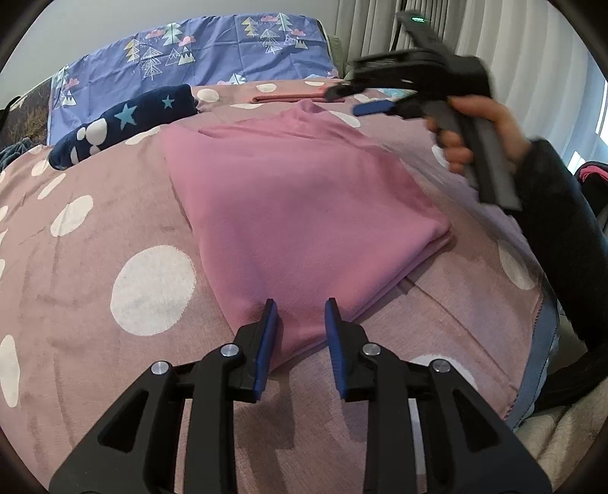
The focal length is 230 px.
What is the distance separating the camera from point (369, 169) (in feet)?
0.70

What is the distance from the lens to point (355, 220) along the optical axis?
0.554 feet

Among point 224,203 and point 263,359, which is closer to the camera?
point 263,359

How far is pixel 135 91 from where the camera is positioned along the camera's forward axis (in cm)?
63.9

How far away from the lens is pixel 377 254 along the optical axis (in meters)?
0.15

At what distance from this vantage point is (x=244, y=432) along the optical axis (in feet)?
0.27

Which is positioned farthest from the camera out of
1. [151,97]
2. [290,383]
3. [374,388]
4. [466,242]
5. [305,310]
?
[151,97]

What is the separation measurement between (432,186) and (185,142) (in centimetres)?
28.6

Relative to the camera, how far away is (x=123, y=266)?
5.39 inches

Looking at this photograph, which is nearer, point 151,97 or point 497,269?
point 497,269

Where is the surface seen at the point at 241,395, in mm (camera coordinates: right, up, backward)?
(-19, -49, -64)

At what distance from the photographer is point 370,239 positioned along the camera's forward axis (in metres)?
0.16

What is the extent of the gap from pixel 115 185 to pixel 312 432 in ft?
0.97

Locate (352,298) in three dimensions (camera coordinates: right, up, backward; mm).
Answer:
(29, -29, -127)

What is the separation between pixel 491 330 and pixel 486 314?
0.046ft

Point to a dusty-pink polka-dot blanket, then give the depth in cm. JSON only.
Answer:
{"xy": [144, 288], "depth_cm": 12.8}

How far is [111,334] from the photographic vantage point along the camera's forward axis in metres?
0.10

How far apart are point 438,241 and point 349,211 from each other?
79mm
